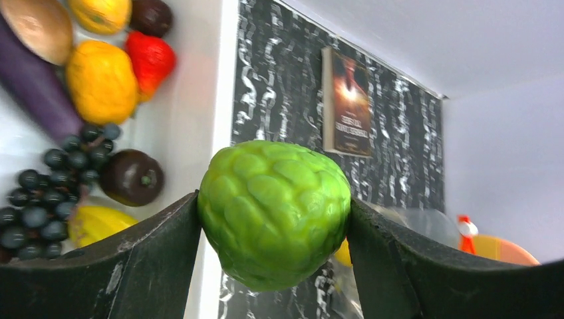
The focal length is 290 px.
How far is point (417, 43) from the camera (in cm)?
66.4
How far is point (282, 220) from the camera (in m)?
0.106
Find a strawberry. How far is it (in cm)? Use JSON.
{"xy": [152, 58], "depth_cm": 32.0}
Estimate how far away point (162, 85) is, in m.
0.347
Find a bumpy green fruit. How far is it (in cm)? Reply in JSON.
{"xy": [273, 211], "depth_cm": 10.7}
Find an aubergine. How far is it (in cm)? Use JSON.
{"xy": [32, 86], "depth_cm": 26.1}
